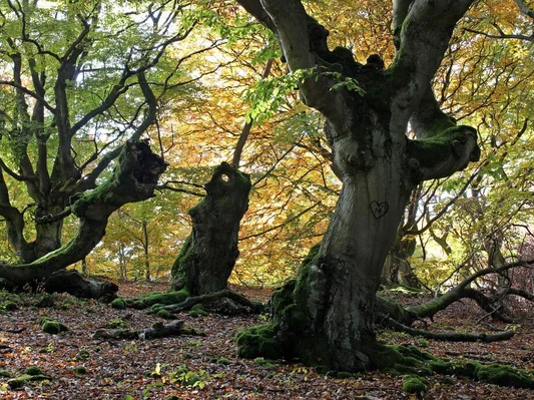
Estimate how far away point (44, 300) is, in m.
8.984
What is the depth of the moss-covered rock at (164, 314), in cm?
892.2
